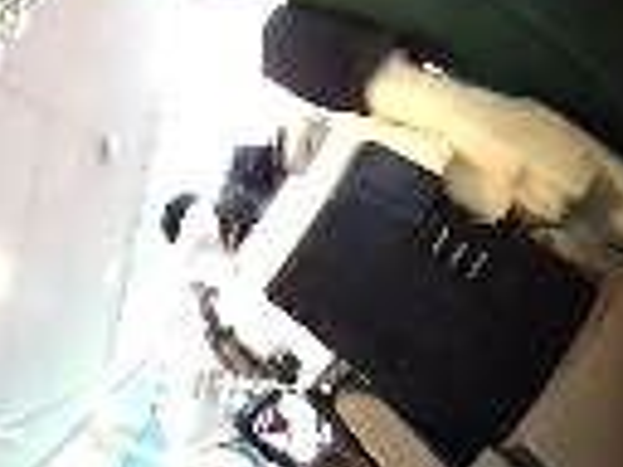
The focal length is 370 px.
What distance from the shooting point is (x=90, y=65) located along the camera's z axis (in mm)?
2238

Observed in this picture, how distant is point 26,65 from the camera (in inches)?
62.42

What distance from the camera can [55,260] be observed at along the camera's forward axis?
2.19 m

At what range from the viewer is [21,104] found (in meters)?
1.61

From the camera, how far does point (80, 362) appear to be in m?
2.76

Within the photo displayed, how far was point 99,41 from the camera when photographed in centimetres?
230.1

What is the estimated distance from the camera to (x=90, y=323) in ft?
9.38

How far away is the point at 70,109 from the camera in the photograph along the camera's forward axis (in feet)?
6.92

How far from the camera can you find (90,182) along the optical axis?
2.51 metres
